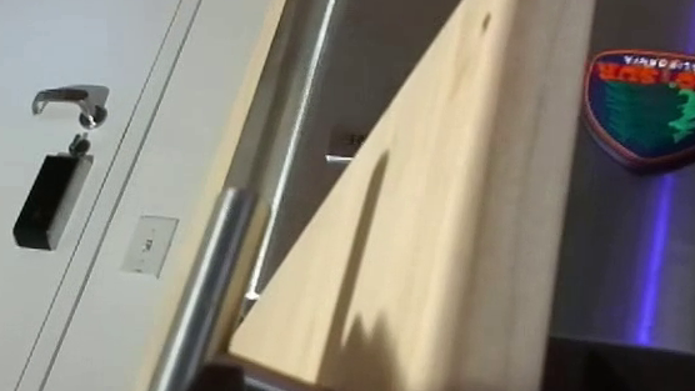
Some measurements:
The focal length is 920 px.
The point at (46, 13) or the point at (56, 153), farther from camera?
The point at (46, 13).
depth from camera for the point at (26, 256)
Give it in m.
~1.52 meters.
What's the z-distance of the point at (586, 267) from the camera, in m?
~0.44 meters.
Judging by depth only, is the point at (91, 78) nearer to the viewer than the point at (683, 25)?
No.
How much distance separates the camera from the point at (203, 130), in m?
~1.65 meters.
